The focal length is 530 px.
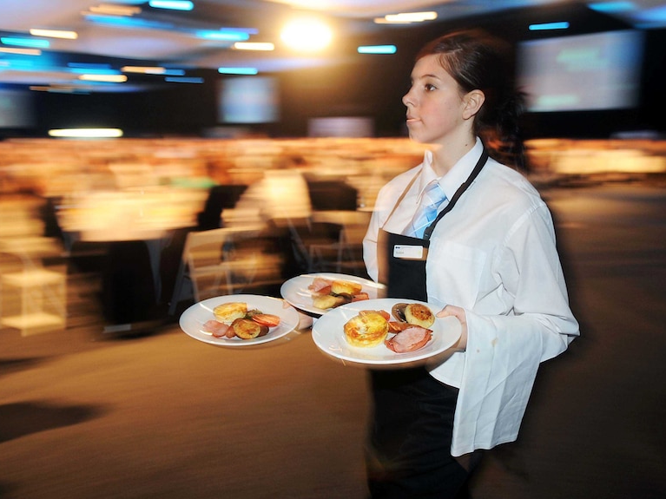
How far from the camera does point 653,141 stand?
1152 cm

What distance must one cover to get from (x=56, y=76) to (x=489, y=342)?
13.5m

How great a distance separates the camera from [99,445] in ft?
7.91

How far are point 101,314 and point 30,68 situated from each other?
30.5 feet

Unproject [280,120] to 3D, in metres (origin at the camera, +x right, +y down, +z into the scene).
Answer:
(-1.32, -3.27, 13.42)

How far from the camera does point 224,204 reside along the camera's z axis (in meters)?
3.95

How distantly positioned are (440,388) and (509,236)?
364 mm

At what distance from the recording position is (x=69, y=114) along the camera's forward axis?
42.9 ft

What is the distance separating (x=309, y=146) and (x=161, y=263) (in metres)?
2.95

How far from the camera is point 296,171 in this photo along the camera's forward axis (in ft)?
14.7

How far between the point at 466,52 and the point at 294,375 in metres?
2.34

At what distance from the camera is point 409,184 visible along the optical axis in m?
1.33

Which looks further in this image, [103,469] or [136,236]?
[136,236]

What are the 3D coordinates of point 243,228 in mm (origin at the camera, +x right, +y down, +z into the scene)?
(-681, -159, 4051)

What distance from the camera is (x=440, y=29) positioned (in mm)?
10332

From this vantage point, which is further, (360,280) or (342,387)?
(342,387)

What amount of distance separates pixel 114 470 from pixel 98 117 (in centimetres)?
1322

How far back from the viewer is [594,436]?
2.43 meters

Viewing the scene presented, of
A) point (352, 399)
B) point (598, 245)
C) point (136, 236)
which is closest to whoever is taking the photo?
point (352, 399)

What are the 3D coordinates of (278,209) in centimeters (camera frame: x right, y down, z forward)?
(-43, -32, 422)

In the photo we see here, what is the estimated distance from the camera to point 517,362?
993 millimetres

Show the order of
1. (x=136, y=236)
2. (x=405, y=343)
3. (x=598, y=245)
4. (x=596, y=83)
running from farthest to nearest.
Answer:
(x=596, y=83), (x=598, y=245), (x=136, y=236), (x=405, y=343)
